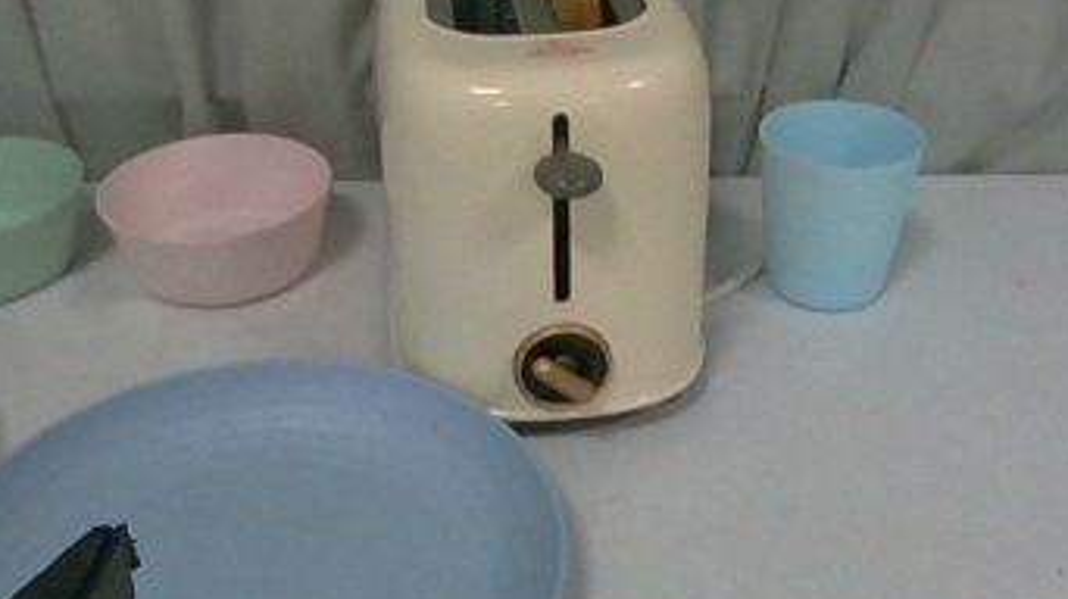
At its longest, the light blue cup at pixel (832, 254) measures roughly 10 cm.
The real width of the light blue cup at pixel (832, 254) is roughly 6 cm.
Between the light blue cup at pixel (832, 254) and the pink bowl at pixel (242, 254), the distance is 28 cm.
